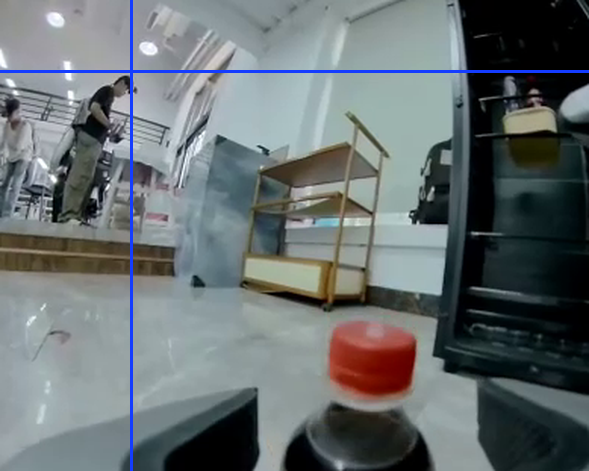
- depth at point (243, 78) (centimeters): 284
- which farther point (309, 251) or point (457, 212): point (309, 251)
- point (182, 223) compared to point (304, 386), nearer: point (304, 386)
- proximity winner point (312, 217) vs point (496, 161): point (496, 161)
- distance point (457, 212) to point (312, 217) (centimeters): 90
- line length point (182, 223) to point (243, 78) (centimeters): 236
